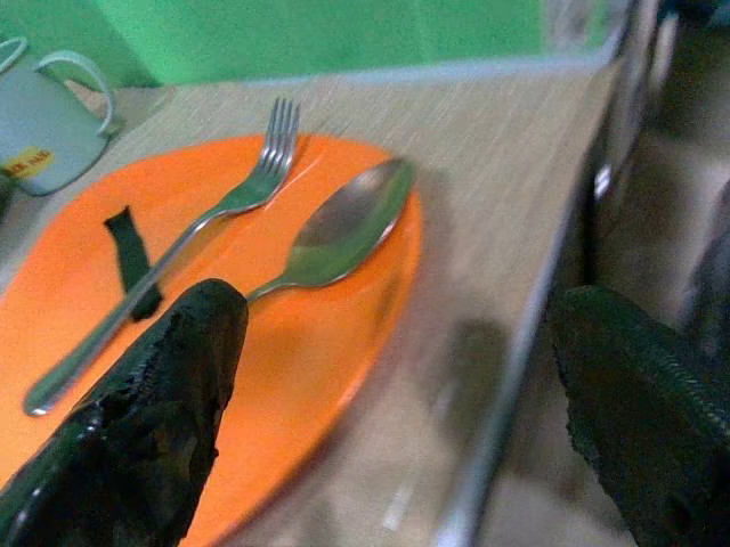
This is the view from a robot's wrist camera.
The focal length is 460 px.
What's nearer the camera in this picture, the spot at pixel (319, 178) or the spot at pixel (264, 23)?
the spot at pixel (319, 178)
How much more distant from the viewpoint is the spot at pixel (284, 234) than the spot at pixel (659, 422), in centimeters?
about 14.7 cm
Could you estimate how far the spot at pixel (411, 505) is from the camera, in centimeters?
about 12.8 cm
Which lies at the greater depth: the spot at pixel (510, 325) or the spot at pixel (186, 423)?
the spot at pixel (510, 325)
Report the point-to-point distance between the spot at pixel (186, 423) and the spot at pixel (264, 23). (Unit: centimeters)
about 26.6 cm
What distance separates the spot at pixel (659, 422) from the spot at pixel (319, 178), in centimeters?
about 18.7 cm
